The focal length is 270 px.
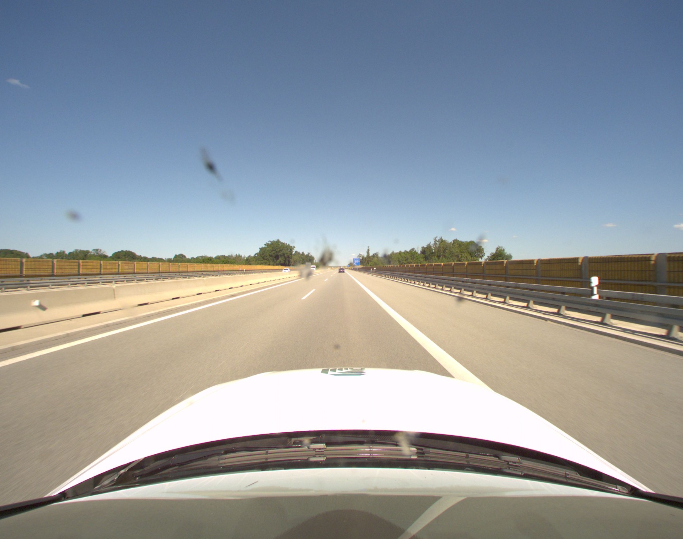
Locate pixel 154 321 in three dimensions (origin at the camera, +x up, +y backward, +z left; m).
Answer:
(-1.51, -7.94, 5.49)

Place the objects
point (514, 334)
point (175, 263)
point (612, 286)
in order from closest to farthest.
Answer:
point (514, 334) < point (612, 286) < point (175, 263)

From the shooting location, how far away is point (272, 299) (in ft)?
44.2

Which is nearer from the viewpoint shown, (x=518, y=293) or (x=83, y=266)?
(x=518, y=293)

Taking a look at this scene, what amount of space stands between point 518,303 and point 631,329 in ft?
14.7

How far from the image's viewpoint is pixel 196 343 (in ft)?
18.1

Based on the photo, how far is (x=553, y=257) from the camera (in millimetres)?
9887

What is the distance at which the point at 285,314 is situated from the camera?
8.97 m

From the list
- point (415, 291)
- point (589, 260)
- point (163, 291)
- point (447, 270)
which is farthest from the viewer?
point (447, 270)

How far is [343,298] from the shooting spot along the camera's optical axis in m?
13.4

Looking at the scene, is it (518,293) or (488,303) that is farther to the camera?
(488,303)

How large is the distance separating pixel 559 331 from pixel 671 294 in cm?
286

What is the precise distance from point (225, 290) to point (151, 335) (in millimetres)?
10483

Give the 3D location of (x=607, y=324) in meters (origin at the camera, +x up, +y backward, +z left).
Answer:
(-1.30, -6.52, -6.37)

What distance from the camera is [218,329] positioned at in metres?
6.77

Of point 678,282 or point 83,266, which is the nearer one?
point 678,282

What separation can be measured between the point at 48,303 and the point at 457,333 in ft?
33.5

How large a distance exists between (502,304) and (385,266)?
1493 inches

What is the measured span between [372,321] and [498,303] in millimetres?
5790

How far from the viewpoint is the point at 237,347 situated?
5.25m

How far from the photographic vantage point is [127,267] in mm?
27762

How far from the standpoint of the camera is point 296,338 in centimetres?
591

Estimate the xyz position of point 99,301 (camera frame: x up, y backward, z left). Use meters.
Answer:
(-0.99, -8.38, 7.54)
